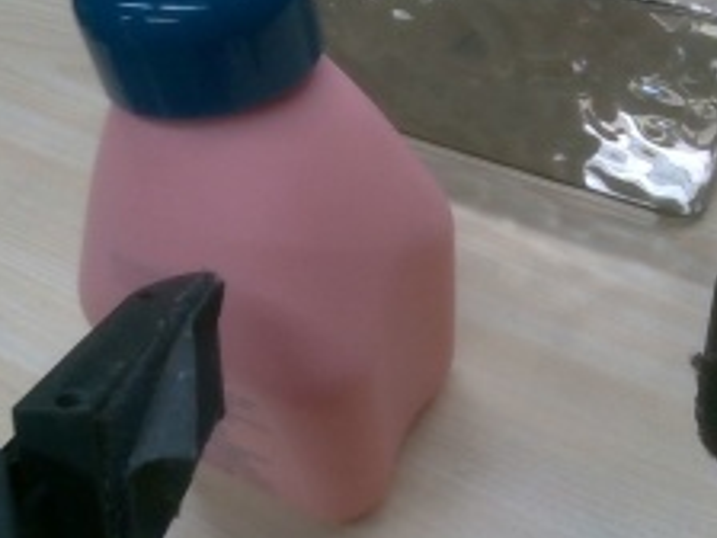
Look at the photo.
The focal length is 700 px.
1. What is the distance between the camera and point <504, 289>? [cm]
Approximately 22.8 centimeters
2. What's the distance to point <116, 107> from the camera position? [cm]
Approximately 12.0 centimeters
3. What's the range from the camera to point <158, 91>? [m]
Approximately 0.110 meters
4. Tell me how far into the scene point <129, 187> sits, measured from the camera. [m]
Approximately 0.124 meters
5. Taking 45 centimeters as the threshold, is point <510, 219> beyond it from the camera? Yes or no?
No
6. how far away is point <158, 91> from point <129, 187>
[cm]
Approximately 2.2 centimeters
